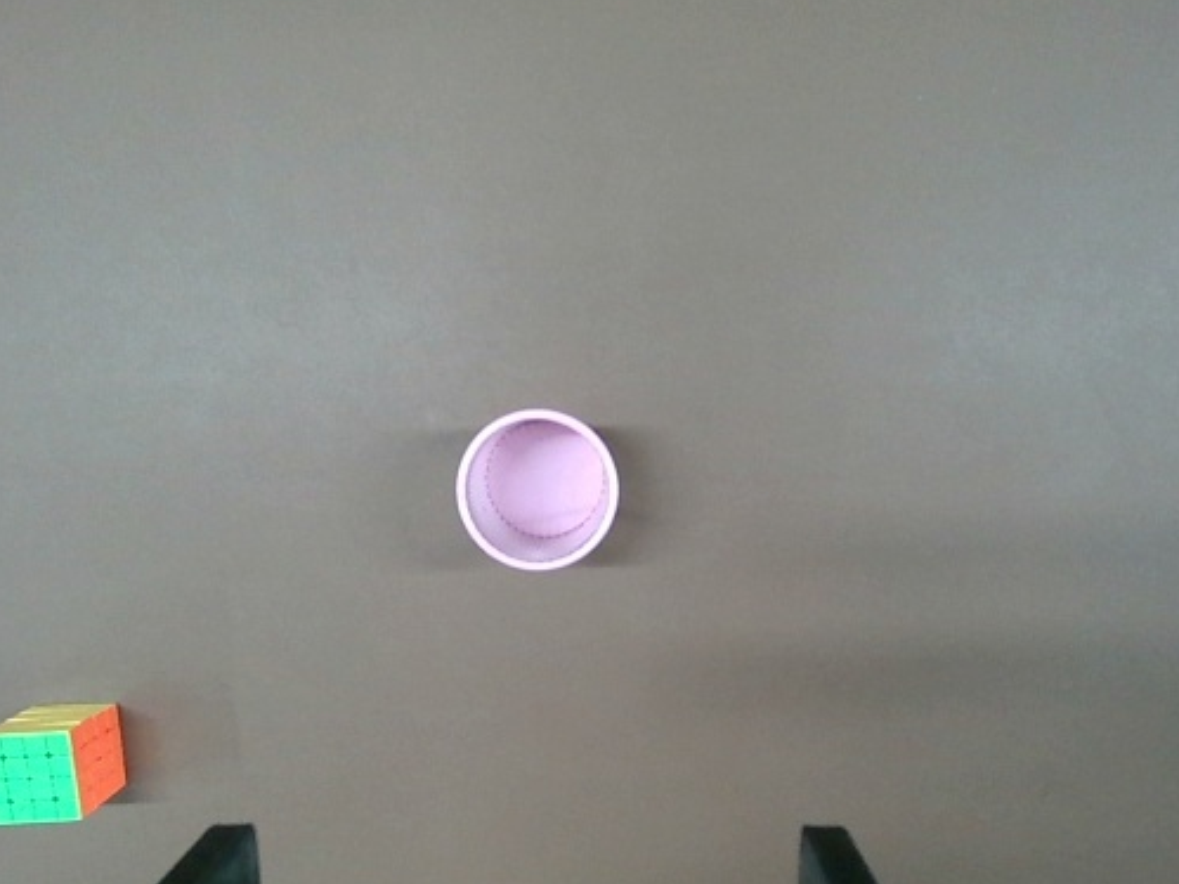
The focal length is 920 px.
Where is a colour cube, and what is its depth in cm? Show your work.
Location: (53, 759)
Endpoints: (46, 705), (57, 820)
Size in the image = √((57 - 46)² + (820 - 705)²) = 116 px
Actual size ≈ 7.8 cm
Distance = focal length × actual size / size in the image = 920 × 7.8 / 116 = 61.9 cm
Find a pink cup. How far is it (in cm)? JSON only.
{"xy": [537, 483], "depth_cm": 60.1}
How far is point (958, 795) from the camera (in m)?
0.63
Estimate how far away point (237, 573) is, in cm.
61.3
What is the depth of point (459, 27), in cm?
56.5
